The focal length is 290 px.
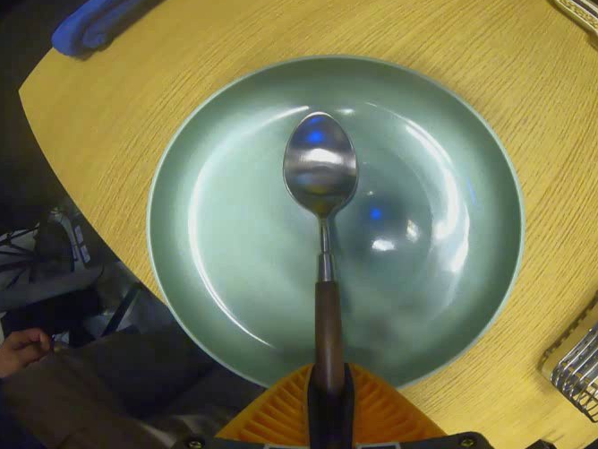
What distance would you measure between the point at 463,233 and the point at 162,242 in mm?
172

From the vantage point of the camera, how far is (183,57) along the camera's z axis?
18.5 cm

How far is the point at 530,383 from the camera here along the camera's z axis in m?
0.15

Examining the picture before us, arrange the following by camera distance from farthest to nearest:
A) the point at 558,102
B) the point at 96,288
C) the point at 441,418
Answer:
the point at 96,288 > the point at 441,418 > the point at 558,102

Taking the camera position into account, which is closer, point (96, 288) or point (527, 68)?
point (527, 68)

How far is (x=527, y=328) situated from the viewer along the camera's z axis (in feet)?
0.48

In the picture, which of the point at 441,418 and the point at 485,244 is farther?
the point at 441,418

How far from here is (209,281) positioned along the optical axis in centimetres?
17.1

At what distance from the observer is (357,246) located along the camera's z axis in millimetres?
161

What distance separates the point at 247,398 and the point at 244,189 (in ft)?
1.04

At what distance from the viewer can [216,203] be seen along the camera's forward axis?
170 millimetres

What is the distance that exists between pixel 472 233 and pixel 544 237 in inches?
2.48

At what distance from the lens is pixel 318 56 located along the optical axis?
13.5 cm

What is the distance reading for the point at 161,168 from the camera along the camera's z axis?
0.15 meters

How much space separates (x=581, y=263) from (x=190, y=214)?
27.0cm

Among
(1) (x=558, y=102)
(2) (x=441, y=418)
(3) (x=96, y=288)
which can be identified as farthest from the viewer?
(3) (x=96, y=288)

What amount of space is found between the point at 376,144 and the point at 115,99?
0.736 feet

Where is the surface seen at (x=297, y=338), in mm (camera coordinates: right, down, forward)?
(-2, 77, 163)

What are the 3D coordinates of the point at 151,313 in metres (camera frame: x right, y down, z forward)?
(-0.597, 0.381, 1.015)

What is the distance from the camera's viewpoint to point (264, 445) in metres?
0.06

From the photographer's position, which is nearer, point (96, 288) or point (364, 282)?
point (364, 282)

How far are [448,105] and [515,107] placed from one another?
0.07 meters

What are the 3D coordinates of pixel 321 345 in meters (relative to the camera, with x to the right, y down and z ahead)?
(0.009, 0.062, 0.122)
